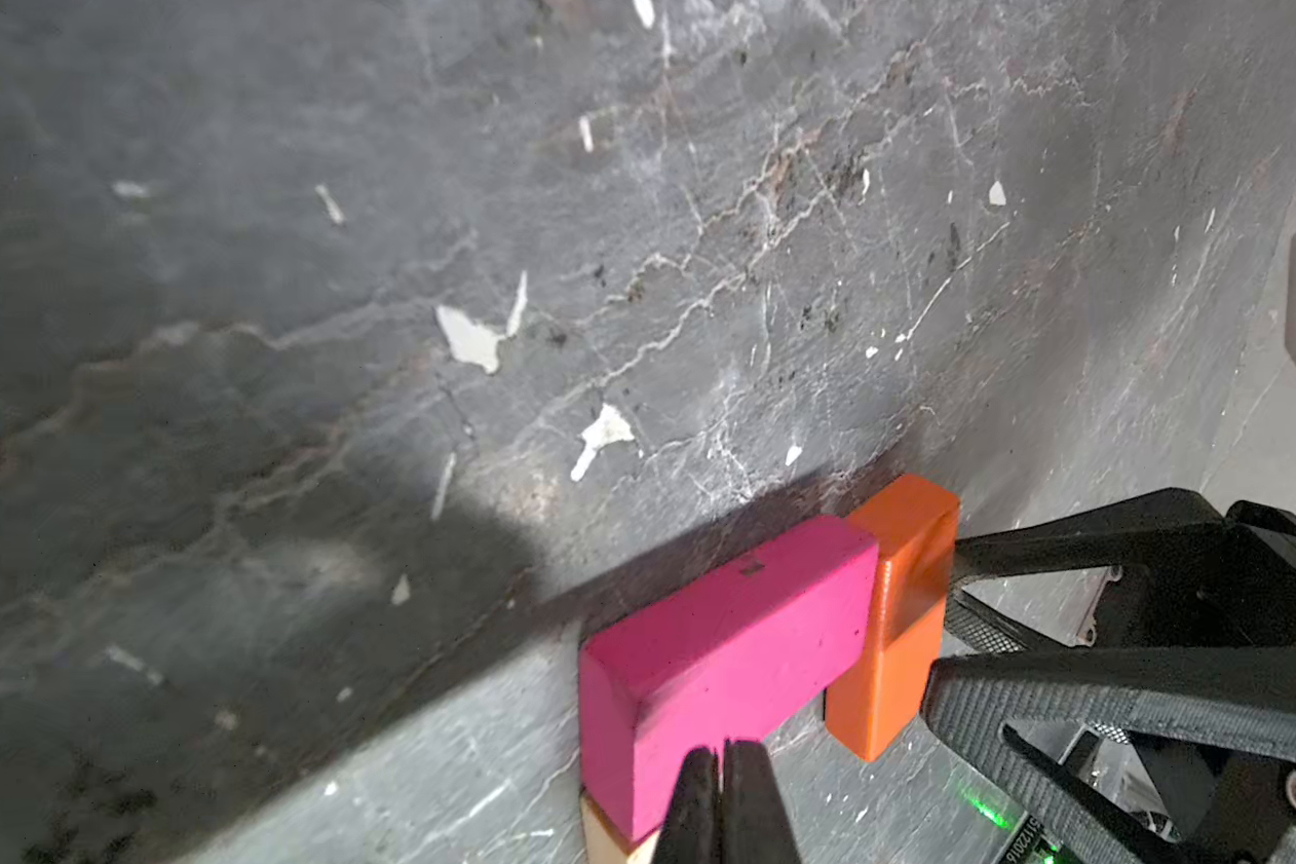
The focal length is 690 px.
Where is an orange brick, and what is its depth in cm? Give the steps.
Position in the image: (874, 701)
Edges: (869, 761), (909, 475)
Size in pixels = √((909 − 869)² + (761 − 475)²) = 289 px
Real size ≈ 6.2 cm
Depth = focal length × real size / size in pixels = 690 × 6.2 / 289 = 14.8 cm
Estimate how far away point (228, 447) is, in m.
0.06
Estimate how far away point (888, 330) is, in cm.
13.6
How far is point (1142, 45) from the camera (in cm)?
18.1
